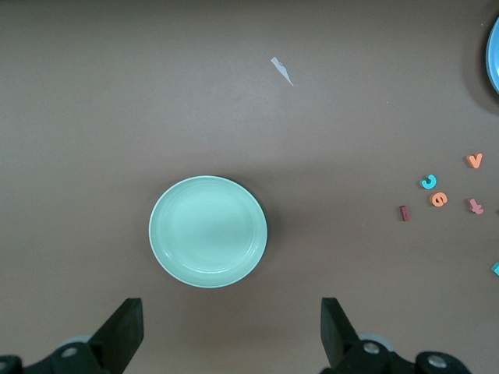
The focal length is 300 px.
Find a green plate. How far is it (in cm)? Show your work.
Position in the image: (207, 224)
Edges: (149, 231), (267, 231)
Size in pixels = 267 − 149 = 118 px
Actual size ≈ 19.7 cm
Depth = focal length × actual size ÷ size in pixels = 300 × 19.7 ÷ 118 = 50.1 cm
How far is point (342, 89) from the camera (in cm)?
49.1
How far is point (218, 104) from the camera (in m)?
0.49
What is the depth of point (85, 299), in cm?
54.9
